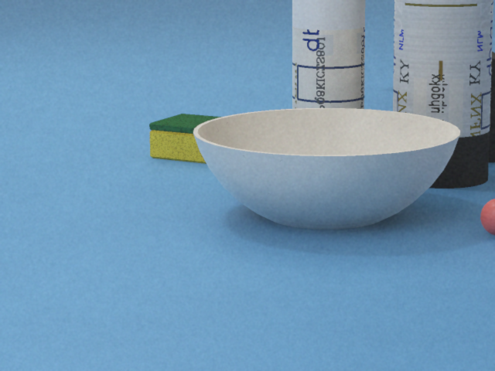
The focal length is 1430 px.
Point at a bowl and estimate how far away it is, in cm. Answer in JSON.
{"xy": [326, 178], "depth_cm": 92.5}
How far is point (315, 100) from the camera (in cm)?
116.4
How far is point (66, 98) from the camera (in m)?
1.550
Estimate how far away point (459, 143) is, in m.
1.095
